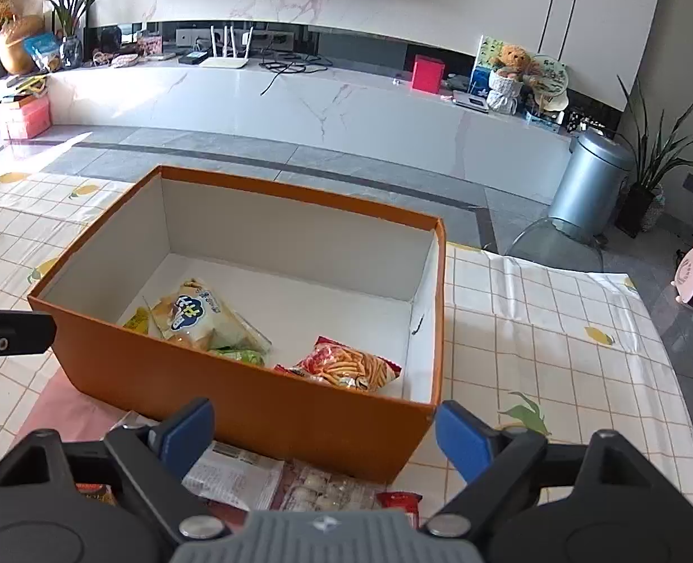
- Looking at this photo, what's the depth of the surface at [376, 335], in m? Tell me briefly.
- Approximately 0.41 meters.
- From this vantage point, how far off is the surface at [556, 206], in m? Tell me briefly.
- About 1.50 meters from the camera.
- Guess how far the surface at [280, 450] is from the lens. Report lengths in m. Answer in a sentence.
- It's roughly 0.29 meters from the lens.
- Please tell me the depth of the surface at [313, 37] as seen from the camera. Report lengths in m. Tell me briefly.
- Estimated at 1.63 meters.
